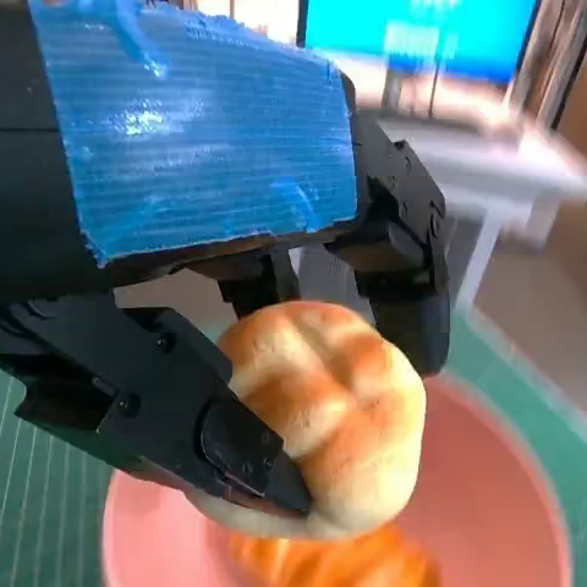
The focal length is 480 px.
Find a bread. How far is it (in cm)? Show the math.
Location: (377, 559)
Opposite edges: (230, 555), (427, 555)
Size in pixels = 427 - 230 = 197 px
True size ≈ 8.6 cm
Distance from the camera = focal length · true size / size in pixels = 480 · 8.6 / 197 = 21.0 cm
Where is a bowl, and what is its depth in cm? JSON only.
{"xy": [483, 510], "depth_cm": 24.5}
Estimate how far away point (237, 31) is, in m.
0.065
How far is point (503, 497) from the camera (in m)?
0.241
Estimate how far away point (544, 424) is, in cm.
39.6
